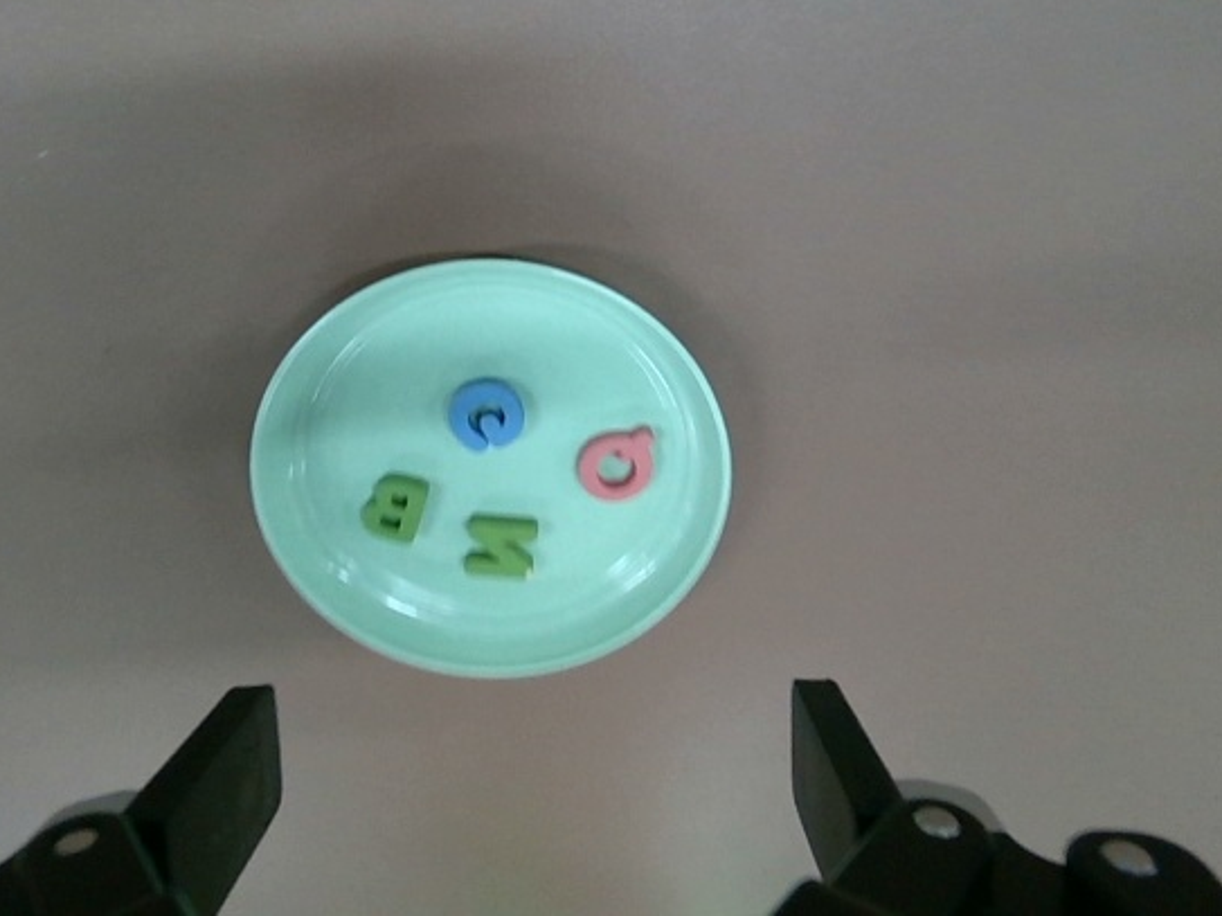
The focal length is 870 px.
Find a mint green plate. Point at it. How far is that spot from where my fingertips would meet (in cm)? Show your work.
Where the fingertips would meet: pixel (535, 696), depth ~ 16.4 cm
Mint green plate: pixel (354, 403), depth ~ 36.8 cm
Ahead = object depth - fingertip depth = 36.8 - 16.4 = 20.4 cm
Right of the fingertips ~ -9.0 cm
Down from the fingertips ~ -4.9 cm
Distance = sqrt(ahead**2 + right**2 + down**2) = sqrt(20.4**2 + (-9.0)**2 + (-4.9)**2) = 22.8 cm
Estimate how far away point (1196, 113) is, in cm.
34.0
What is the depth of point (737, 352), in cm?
37.2
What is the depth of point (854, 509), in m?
0.406
